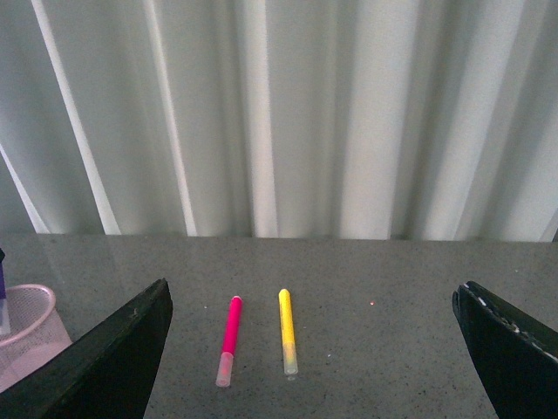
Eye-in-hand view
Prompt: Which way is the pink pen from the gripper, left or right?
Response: left

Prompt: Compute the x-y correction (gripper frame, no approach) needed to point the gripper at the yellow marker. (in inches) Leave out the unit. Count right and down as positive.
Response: (+0.0, +11.1)

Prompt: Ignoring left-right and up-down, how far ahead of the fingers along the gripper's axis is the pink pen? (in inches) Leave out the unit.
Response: 9.7

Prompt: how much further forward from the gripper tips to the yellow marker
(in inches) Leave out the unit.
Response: 10.5

